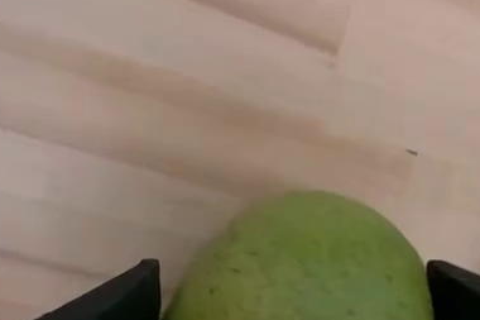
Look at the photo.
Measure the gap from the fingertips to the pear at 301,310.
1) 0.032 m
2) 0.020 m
1

